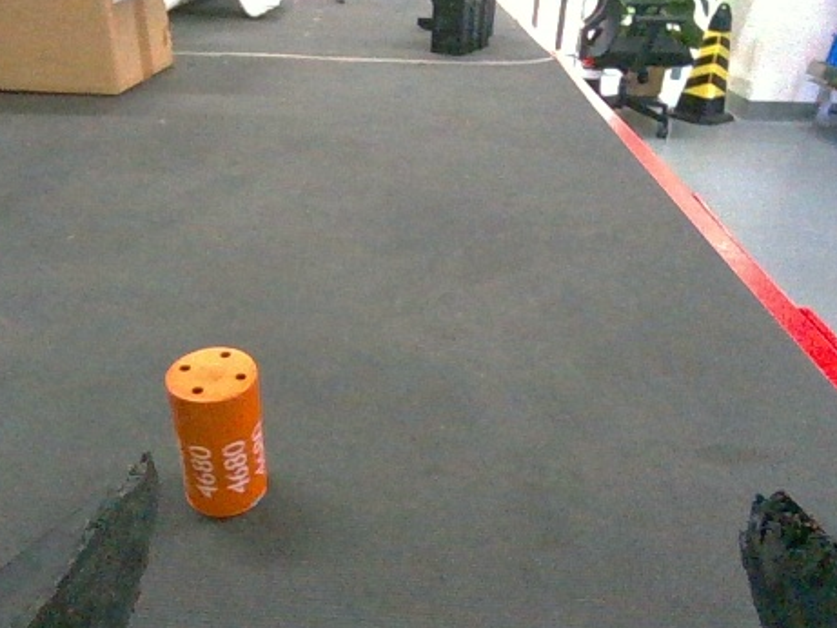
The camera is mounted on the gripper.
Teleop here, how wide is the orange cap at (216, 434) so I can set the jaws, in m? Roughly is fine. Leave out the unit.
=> 0.04
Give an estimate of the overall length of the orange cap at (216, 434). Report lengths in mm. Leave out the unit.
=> 90
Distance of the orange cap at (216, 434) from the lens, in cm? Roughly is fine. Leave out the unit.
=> 35
